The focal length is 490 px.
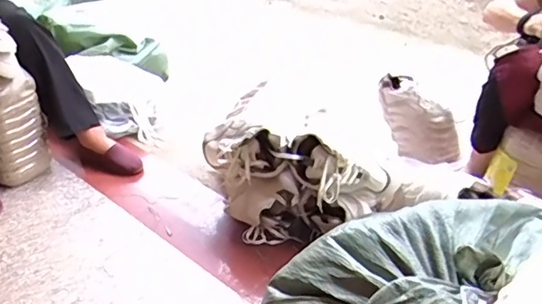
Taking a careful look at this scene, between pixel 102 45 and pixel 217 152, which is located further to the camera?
pixel 102 45

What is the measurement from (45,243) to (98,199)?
0.642 feet

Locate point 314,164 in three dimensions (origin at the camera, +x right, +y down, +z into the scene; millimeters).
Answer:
(93, 28, 1073)

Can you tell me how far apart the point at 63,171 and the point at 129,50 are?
0.656 metres

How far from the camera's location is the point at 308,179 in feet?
3.574

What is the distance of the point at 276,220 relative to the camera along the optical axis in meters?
1.154

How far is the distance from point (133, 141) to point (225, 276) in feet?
2.172

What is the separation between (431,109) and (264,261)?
0.831 metres

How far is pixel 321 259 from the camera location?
0.757 meters

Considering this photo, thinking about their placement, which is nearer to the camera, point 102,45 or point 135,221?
point 135,221

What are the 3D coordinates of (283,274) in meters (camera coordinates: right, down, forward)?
(0.019, 0.193, 0.773)

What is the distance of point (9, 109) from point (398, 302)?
1.057 m

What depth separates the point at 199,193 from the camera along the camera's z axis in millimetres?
1368

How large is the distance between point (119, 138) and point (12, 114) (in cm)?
34.8

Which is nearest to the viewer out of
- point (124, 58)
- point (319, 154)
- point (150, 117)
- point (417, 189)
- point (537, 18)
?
point (319, 154)

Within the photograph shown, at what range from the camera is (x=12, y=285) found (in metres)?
1.018

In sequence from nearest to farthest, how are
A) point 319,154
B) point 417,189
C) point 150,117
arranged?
point 319,154 → point 417,189 → point 150,117

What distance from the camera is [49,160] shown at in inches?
54.30

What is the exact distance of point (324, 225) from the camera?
3.793 feet

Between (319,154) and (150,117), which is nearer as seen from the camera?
(319,154)

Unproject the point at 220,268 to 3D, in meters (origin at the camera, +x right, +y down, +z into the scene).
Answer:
(-0.117, 0.266, 1.109)

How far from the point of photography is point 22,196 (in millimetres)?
1280

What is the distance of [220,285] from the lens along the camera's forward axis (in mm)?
1070
